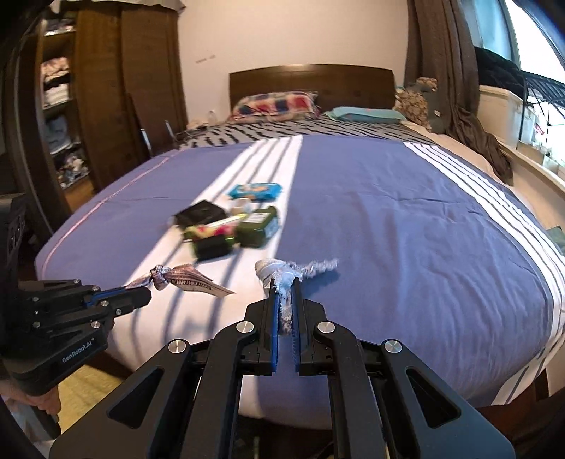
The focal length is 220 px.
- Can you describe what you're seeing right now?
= I see a bedroom with a large bed under a blue and white cover, a few small items and wrappers lying on it, an open wardrobe to the left, and my gripper in the foreground.
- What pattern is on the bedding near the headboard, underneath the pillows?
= It has black and white zebra-like stripes.
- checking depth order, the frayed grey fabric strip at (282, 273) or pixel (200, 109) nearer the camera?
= frayed grey fabric strip at (282, 273)
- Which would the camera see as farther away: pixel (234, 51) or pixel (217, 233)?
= pixel (234, 51)
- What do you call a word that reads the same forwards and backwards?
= A palindrome
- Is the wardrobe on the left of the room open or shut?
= Partly open
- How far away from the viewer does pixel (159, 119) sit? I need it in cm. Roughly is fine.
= 149
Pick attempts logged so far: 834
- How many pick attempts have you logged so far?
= 834 pick attempts
